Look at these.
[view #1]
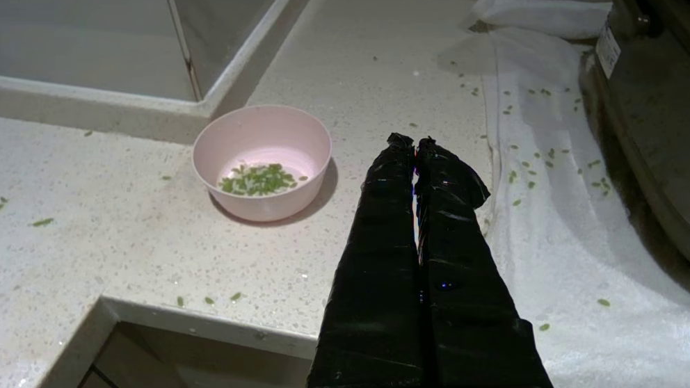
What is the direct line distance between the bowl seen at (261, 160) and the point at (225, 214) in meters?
0.069 m

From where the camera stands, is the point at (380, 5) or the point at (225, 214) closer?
the point at (225, 214)

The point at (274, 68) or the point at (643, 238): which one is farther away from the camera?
the point at (274, 68)

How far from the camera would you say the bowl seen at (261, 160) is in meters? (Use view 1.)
0.448 m

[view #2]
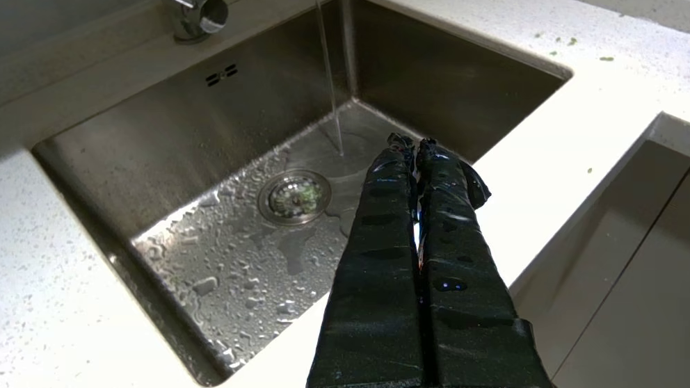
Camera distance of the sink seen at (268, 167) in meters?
0.771 m

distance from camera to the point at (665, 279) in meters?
0.594 m

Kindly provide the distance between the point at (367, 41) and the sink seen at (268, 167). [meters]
0.272 m

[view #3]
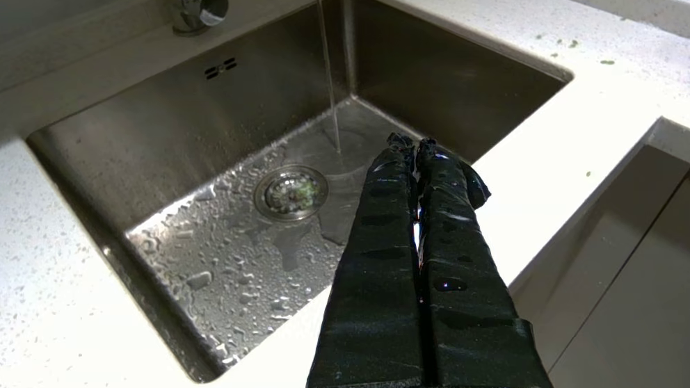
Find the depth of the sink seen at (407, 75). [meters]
0.736 m

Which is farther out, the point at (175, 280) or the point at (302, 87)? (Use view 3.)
the point at (302, 87)

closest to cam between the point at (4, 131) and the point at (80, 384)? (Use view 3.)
the point at (80, 384)

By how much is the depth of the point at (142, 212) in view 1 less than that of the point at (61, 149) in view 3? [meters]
0.147 m

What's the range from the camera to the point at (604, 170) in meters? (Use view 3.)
0.416 m

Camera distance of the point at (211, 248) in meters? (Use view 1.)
0.384 m

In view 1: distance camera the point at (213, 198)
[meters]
0.422 m

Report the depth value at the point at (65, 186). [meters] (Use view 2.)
0.540 m

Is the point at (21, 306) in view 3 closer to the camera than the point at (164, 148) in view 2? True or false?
true

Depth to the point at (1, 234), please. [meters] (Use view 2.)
0.437 m

